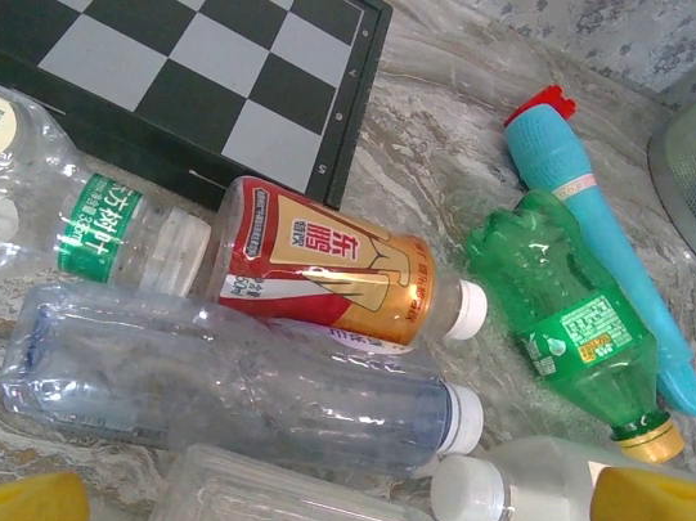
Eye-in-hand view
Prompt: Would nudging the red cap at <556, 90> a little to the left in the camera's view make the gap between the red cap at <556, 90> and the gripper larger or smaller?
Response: Smaller.

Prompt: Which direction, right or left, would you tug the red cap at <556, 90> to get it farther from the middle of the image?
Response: Right.

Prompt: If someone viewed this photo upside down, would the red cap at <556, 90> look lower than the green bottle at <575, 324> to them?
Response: Yes.

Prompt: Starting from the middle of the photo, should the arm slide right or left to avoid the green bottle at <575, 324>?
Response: Left.

